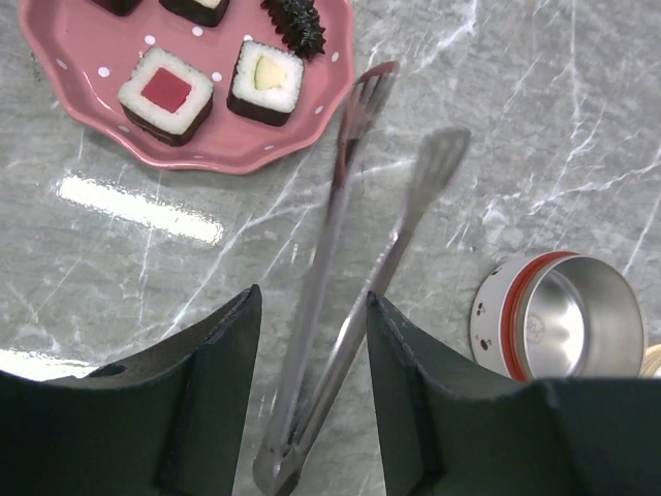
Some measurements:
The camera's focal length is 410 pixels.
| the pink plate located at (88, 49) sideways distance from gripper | left by 0.14 m |
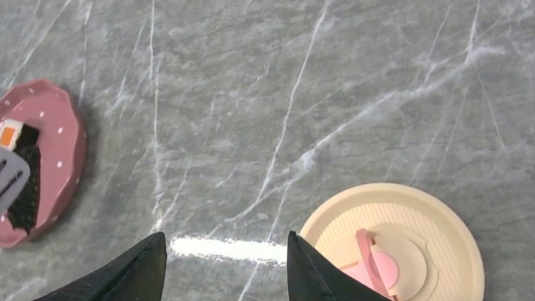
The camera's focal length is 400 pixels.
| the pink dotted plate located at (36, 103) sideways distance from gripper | left by 0.24 m |
